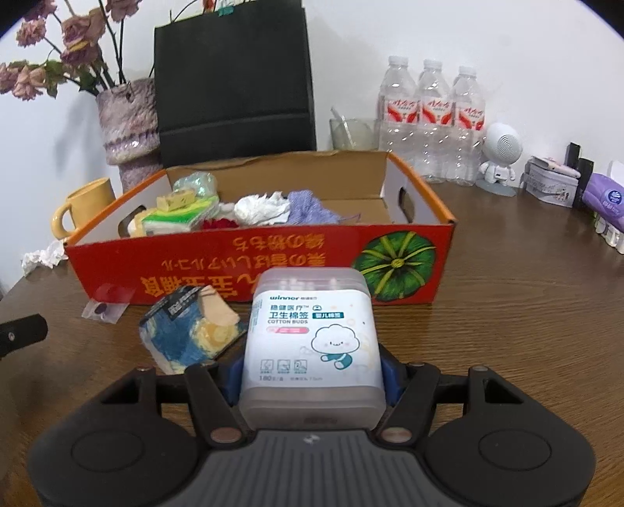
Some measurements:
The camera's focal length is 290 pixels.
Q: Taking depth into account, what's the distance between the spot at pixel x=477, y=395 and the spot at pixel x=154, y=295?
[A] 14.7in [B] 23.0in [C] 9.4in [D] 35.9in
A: [C]
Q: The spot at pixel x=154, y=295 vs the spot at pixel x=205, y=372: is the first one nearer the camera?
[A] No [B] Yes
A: [A]
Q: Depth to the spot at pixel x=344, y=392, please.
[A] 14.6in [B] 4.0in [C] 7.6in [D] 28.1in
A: [B]
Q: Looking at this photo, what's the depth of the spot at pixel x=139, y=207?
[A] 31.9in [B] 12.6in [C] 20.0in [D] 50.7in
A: [B]
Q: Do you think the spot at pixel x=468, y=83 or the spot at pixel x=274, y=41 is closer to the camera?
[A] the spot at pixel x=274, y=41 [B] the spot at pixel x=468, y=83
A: [A]
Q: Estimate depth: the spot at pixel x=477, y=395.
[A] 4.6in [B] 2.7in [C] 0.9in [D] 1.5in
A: [B]
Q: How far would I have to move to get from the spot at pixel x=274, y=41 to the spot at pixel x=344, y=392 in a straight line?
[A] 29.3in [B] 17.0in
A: [B]
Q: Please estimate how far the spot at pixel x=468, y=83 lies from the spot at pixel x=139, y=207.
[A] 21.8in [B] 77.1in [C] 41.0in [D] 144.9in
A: [A]
